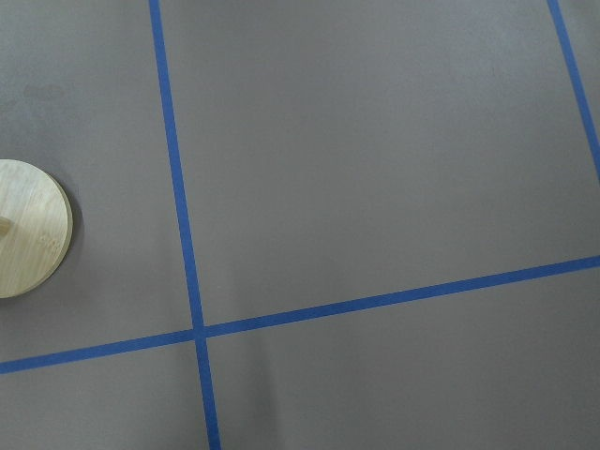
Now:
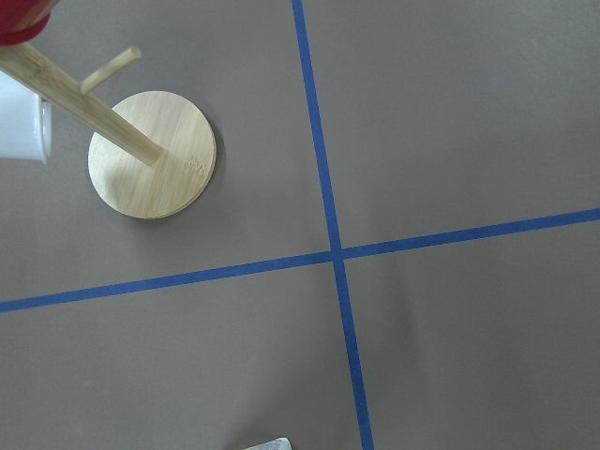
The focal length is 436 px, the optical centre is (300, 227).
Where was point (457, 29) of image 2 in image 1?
[322, 101]
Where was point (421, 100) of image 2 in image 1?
[286, 173]
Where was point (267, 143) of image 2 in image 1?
[128, 215]
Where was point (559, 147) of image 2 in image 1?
[417, 221]
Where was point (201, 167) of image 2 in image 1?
[53, 243]
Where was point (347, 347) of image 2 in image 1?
[208, 430]
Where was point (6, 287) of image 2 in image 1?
out of view
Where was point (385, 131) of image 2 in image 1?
[250, 204]
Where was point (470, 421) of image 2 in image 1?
out of view
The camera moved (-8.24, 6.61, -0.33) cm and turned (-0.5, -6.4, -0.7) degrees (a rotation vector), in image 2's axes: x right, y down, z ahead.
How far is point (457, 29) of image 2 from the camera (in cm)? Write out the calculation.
Same point in image 1: (322, 101)
Lens distortion: small
With the camera's turn undone = (322, 101) rotated by (0.5, 6.4, 0.7) degrees = (373, 96)
Parallax in x = 373 - 457 = -84 px
Pixels from centre = 373 - 300 = 73 px
Depth = (focal length * move right - pixels from centre * move ahead) / parallax = (436 * (-8.24) - 73 * (-0.33)) / (-84) = (-3592.64 - (-24.09)) / (-84) = -3568.55 / (-84) = 42.5 cm
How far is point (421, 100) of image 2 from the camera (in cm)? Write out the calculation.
Same point in image 1: (286, 173)
Lens distortion: small
With the camera's turn undone = (286, 173) rotated by (0.5, 6.4, 0.7) degrees = (335, 169)
Parallax in x = 335 - 421 = -86 px
Pixels from centre = 335 - 300 = 35 px
Depth = (focal length * move right - pixels from centre * move ahead) / parallax = (436 * (-8.24) - 35 * (-0.33)) / (-86) = (-3592.64 - (-11.55)) / (-86) = -3581.09 / (-86) = 41.6 cm
